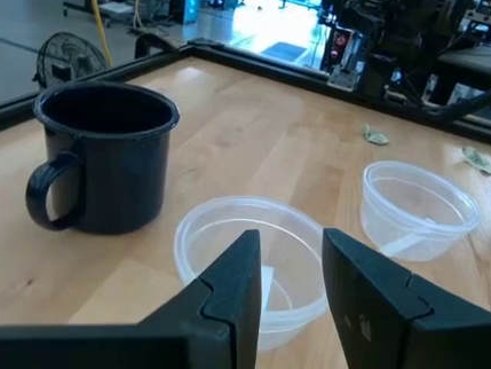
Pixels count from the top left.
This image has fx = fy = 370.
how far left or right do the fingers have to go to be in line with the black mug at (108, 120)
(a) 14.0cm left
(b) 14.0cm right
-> (a)
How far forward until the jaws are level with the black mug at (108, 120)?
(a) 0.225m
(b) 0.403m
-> (a)
